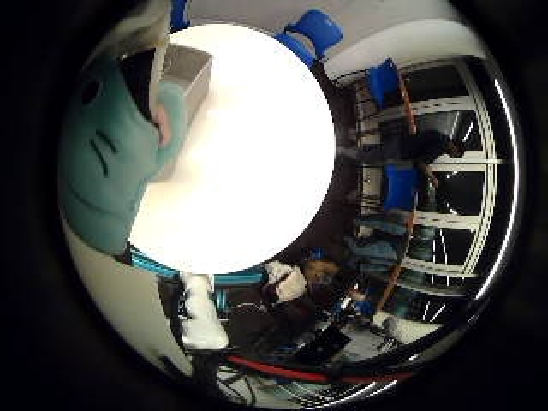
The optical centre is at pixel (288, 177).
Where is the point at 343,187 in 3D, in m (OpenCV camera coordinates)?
(0.868, 0.215, 2.001)

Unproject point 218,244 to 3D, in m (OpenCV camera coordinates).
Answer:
(-0.245, 0.236, 0.362)

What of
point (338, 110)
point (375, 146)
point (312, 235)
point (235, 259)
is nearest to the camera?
point (235, 259)

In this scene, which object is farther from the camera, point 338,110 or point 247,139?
point 338,110

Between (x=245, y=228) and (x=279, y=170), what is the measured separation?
25.2 centimetres

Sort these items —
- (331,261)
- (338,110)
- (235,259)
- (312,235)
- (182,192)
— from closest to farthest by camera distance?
(182,192), (235,259), (331,261), (312,235), (338,110)

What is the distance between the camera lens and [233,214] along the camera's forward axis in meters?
0.398

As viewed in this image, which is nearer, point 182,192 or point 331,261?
point 182,192

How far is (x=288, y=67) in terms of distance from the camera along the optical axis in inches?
19.85

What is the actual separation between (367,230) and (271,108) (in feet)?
9.121

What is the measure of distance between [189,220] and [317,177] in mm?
547

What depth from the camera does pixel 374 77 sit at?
1.066 meters

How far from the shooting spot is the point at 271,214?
476mm

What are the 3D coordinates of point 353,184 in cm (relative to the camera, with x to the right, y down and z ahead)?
(115.4, 17.7, 218.6)

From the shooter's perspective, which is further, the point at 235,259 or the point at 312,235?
the point at 312,235

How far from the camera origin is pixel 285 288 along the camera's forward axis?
0.968 metres

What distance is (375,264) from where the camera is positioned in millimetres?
1083

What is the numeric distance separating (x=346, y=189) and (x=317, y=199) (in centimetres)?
168.0

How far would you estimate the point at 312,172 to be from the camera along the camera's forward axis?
588 mm

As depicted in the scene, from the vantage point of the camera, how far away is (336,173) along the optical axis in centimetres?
190.1

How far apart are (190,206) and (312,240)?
164.5 centimetres

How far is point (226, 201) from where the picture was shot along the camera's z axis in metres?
0.387

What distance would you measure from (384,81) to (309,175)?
153.1 cm
